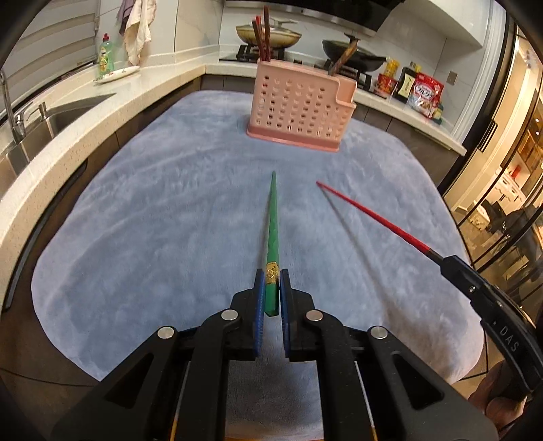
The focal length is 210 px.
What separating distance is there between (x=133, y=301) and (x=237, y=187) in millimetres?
189

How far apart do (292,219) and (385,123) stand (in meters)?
0.786

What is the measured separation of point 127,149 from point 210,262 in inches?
10.68

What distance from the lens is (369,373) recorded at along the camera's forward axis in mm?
50

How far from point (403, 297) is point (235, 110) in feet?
1.612

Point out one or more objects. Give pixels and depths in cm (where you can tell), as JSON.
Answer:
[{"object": "green chopstick", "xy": [272, 231]}, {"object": "pink utensil holder", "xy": [299, 109], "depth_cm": 31.9}, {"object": "blue cloth", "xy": [153, 221], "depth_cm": 21.6}]

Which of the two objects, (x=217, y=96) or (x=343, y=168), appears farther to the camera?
(x=217, y=96)

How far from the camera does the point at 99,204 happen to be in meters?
0.211

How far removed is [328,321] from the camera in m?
0.072

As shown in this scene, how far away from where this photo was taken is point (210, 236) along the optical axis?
21.9 centimetres

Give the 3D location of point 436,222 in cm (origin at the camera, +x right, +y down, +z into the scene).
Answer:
(32.9, 0.4, 32.4)

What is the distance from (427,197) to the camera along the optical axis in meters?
0.369

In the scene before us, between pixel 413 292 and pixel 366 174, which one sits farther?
pixel 366 174

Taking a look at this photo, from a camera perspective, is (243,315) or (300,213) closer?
(243,315)

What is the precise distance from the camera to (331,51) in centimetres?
70.7

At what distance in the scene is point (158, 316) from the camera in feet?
0.508

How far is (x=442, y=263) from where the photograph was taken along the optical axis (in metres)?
0.131

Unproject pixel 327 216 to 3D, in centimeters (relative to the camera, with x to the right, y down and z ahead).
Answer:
(7.3, -0.5, 27.2)
